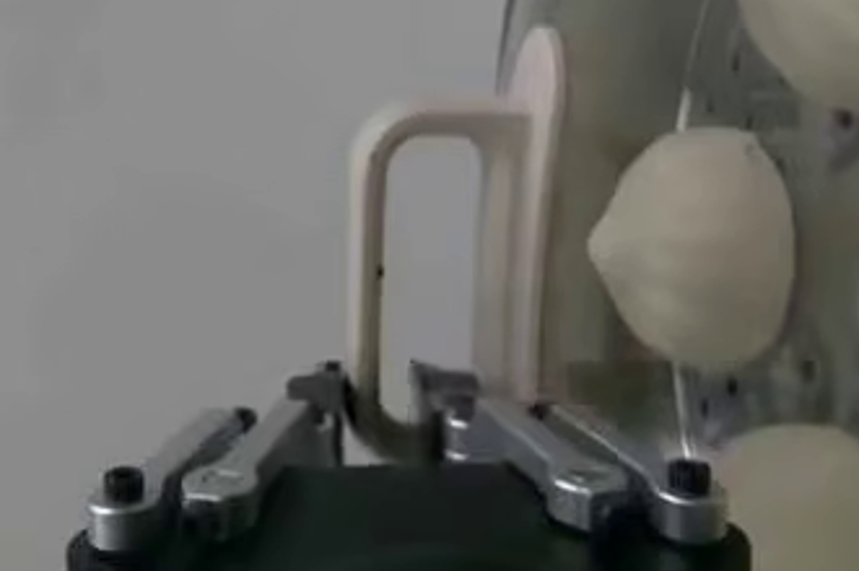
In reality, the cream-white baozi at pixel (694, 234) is 5.8 centimetres wide.
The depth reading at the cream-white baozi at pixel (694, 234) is 25.0 centimetres.
